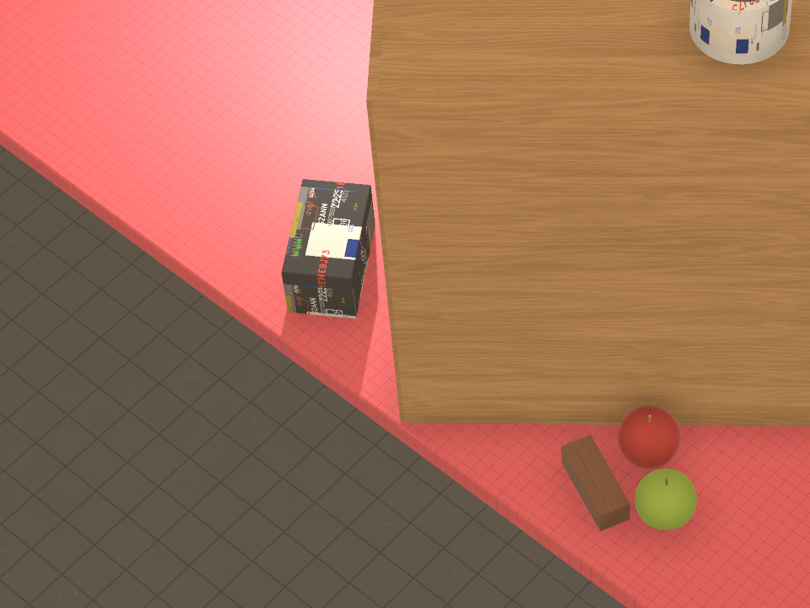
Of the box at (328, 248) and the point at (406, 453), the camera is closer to the box at (328, 248).
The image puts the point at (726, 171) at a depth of 2.35 meters.
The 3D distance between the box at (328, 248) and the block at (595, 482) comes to 0.38 meters.
